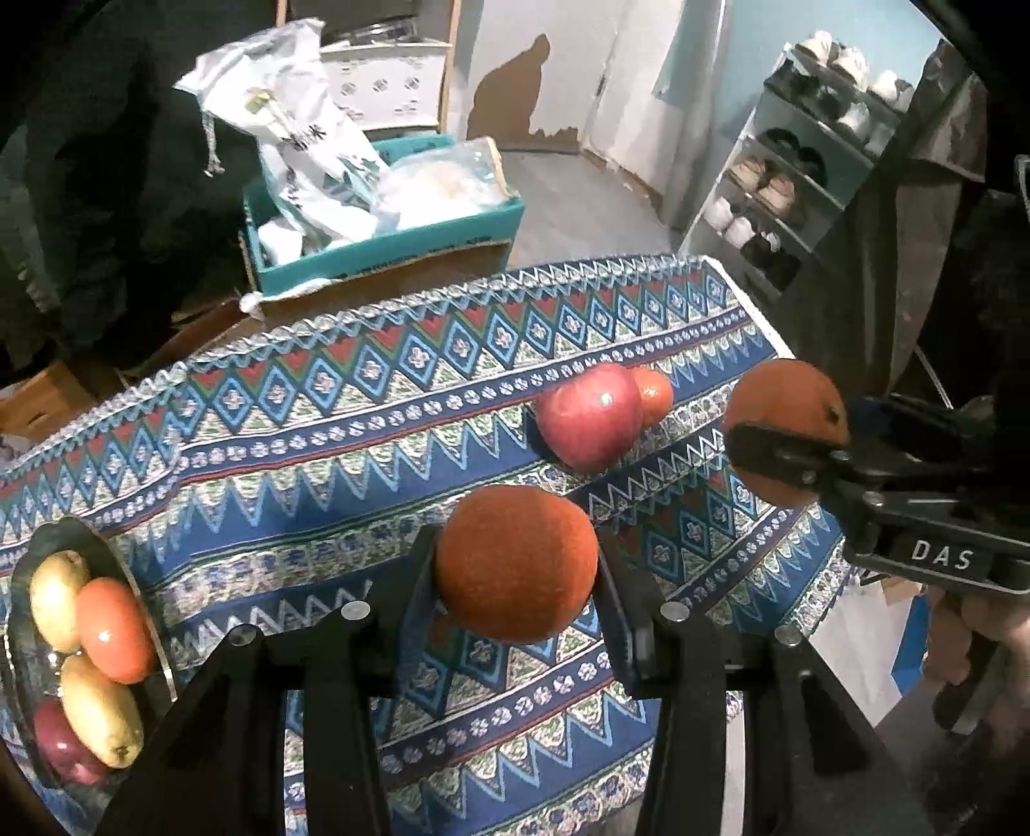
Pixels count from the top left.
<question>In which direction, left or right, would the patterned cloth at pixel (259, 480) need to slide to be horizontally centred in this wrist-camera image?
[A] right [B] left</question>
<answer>[A]</answer>
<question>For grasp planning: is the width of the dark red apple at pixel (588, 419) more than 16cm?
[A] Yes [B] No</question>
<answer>[B]</answer>
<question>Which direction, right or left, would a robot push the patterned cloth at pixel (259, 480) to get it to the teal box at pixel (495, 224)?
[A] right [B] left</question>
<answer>[A]</answer>
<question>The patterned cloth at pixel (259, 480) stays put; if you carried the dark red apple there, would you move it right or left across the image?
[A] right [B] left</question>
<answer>[B]</answer>
